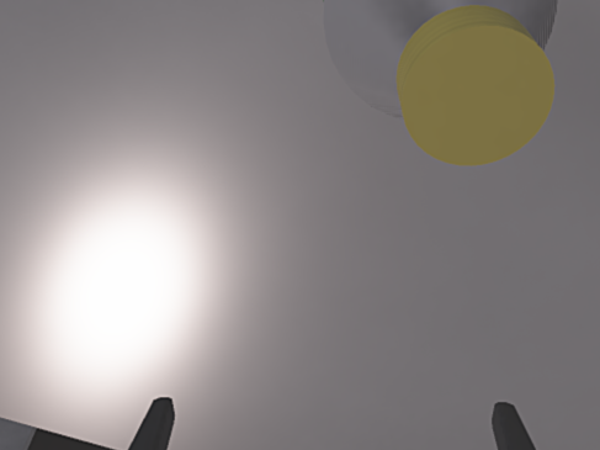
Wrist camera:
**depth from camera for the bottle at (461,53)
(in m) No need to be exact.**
0.12 metres

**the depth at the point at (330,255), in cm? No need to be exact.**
37 centimetres

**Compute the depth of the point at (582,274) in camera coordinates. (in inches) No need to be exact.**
15 inches

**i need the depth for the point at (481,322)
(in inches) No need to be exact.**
16 inches

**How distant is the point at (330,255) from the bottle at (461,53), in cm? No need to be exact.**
26 centimetres

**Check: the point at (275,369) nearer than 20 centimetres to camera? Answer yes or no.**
no

